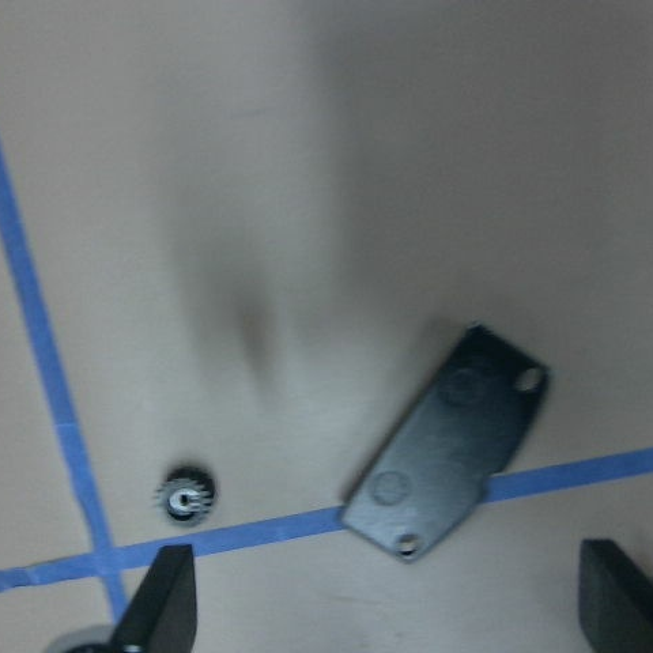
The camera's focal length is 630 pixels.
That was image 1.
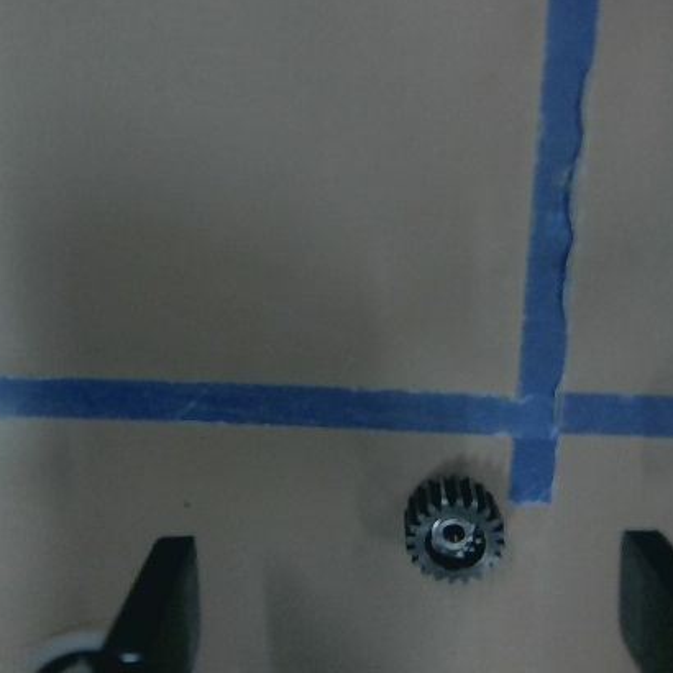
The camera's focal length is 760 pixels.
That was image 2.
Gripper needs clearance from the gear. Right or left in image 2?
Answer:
Left.
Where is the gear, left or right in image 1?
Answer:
Left.
